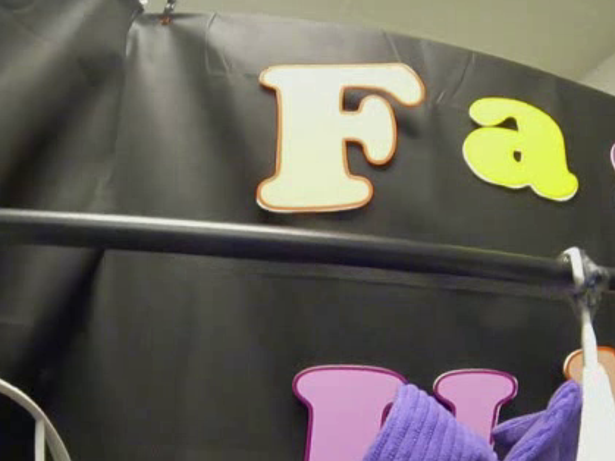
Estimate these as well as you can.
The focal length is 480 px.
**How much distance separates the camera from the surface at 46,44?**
~485 millimetres

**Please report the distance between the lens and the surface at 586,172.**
~769 millimetres

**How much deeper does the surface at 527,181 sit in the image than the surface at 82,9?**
~152 millimetres

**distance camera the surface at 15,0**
~410 millimetres

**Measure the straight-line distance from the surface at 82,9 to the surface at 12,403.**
~614 millimetres

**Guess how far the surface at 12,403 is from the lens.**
~384 millimetres

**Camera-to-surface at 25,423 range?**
~410 millimetres

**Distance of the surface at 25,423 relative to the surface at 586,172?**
~984 millimetres

